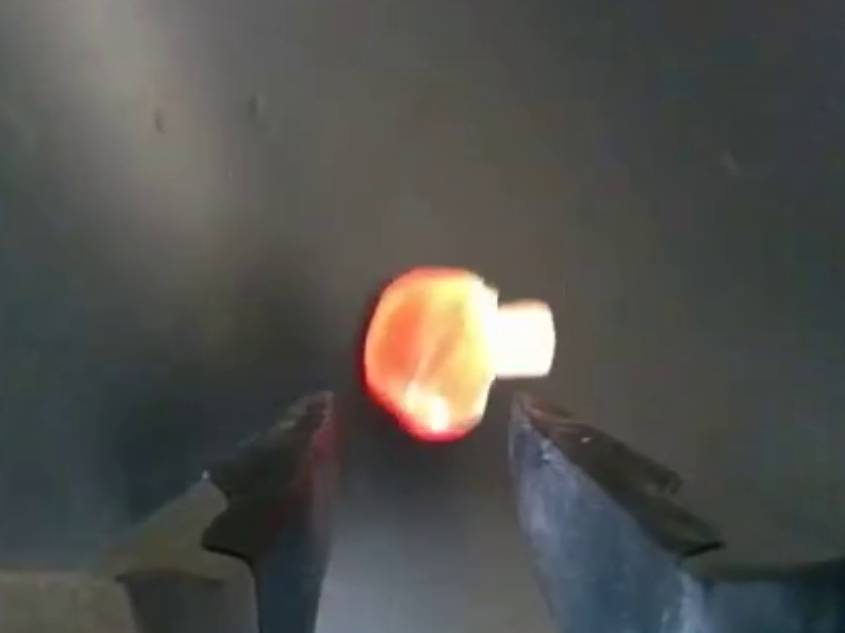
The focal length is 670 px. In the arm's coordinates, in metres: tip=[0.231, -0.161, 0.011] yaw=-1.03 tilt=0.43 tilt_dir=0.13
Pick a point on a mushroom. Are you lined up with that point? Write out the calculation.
Mushroom: at (451, 354)
Where the gripper would land: (413, 419)
Error right in the picture: about 0.007 m
Error up in the picture: about 0.012 m
Picture right, in the arm's axes = (cos(yaw), sin(yaw)) = (cos(-1.03), sin(-1.03)) = (0.515, -0.857)
Picture up, in the arm's axes = (-sin(yaw), cos(yaw)) = (0.857, 0.515)
Move = error right * picture right + error up * picture up = 0.007 * (0.515, -0.857) + 0.012 * (0.857, 0.515) = (0.014, 0.000) m
New position = tip + move = (0.231, -0.161) + (0.014, 0.000) = (0.245, -0.161) m
Length of the move = sqrt(0.014^2 + 0.000^2) = 0.014 m
Lined up (within 0.02 m)? 0.014 < 0.02, so yes
